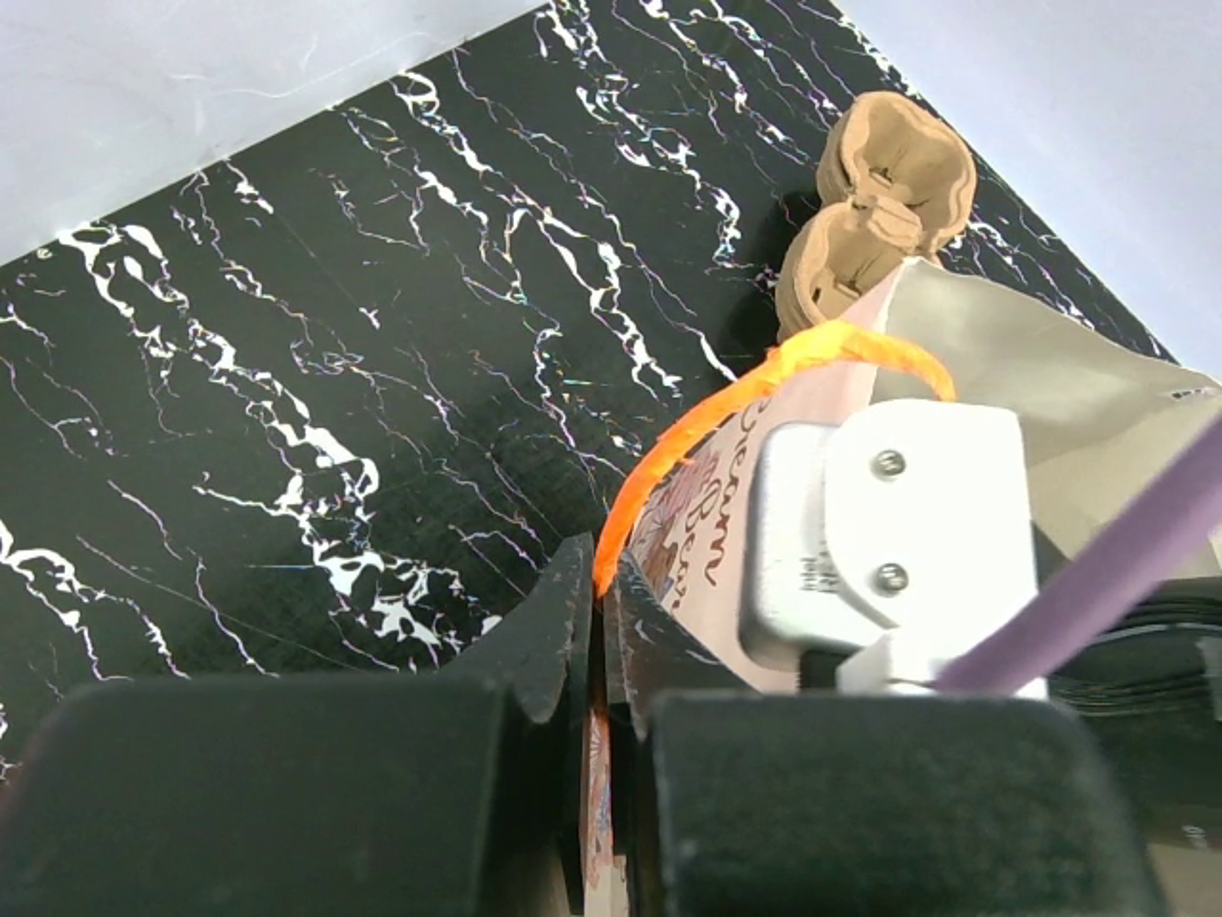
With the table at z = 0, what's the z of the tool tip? around 26.8 centimetres
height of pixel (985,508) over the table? around 31.6 centimetres
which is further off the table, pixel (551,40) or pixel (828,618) pixel (828,618)
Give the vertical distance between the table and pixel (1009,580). around 31.8 centimetres
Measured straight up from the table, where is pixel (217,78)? around 5.7 centimetres
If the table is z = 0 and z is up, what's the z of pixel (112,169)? around 3.0 centimetres
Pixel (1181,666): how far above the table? around 29.6 centimetres
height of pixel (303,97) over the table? around 1.7 centimetres
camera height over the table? around 41.0 centimetres
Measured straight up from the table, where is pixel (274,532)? around 0.0 centimetres
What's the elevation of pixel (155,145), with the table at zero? around 3.2 centimetres
